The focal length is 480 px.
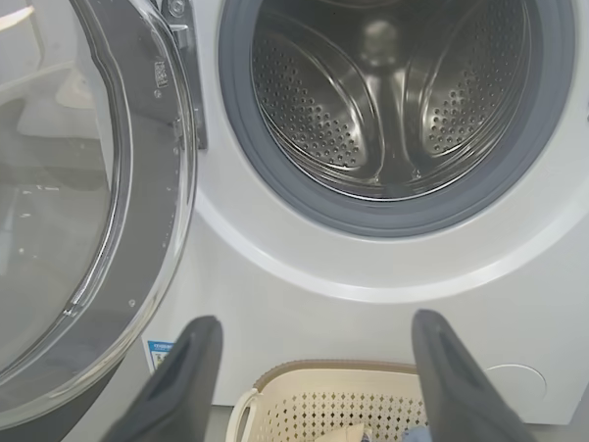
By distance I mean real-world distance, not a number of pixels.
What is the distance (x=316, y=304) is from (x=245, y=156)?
0.622 ft

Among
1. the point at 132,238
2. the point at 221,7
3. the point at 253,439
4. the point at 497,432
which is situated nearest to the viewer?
the point at 497,432

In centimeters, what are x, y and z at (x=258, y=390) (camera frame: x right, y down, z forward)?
(-4.1, 19.2, 54.5)

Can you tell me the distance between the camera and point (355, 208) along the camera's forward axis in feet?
1.761

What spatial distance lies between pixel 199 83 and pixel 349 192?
19.6 cm

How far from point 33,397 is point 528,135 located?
453mm

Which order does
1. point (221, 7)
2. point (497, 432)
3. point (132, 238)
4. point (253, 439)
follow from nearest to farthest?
point (497, 432) < point (132, 238) < point (221, 7) < point (253, 439)

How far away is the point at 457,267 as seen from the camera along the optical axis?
1.767 feet

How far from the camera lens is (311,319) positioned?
1.890 feet

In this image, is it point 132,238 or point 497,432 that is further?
point 132,238

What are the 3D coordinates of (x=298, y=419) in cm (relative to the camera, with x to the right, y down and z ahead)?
(0.4, 25.1, 60.1)

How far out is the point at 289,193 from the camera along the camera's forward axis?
52.4cm

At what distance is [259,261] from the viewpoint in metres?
0.549

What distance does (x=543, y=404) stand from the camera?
603 millimetres

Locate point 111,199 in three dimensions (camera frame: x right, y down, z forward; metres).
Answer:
(-0.140, -0.016, 0.381)

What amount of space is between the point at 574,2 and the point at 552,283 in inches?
11.25

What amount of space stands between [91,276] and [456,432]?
13.22 inches

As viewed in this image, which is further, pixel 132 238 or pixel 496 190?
pixel 496 190

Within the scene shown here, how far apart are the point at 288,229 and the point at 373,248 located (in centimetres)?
9.8

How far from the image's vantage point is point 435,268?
54.3 cm

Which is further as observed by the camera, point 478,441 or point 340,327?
point 340,327

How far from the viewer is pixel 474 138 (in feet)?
1.648

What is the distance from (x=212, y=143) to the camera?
50.2 centimetres
